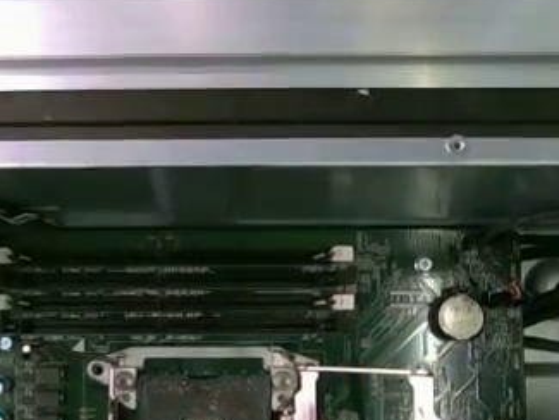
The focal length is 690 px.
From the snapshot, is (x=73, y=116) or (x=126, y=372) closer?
(x=73, y=116)

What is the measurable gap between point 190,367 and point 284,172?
0.491 ft

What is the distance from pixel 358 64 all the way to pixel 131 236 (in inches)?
5.55

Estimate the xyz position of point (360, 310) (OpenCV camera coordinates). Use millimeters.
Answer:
(36, 45, 311)

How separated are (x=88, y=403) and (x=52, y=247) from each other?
2.84 inches

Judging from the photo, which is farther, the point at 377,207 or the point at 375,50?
the point at 375,50

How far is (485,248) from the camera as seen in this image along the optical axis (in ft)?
1.061

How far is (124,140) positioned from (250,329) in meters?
0.159

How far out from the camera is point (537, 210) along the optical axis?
0.944 feet

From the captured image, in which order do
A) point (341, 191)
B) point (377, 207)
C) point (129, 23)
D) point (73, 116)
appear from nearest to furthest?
point (73, 116) < point (341, 191) < point (377, 207) < point (129, 23)

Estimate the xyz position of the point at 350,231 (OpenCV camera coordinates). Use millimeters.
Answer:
(31, 10, 317)

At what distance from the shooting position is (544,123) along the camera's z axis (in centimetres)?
17.4

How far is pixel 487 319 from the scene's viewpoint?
1.044ft

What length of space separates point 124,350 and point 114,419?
3.0 cm

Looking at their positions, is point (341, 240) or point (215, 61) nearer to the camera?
point (341, 240)

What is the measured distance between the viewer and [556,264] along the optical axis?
1.128 feet

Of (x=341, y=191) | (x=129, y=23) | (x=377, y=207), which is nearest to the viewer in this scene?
(x=341, y=191)

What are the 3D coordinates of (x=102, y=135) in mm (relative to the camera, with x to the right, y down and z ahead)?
(-42, -18, 160)

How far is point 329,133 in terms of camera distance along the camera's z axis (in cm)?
16.6

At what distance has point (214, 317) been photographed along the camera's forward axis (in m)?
0.301

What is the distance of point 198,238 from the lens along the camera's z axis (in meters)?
0.306

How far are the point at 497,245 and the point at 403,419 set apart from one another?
89mm

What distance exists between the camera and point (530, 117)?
17.3cm
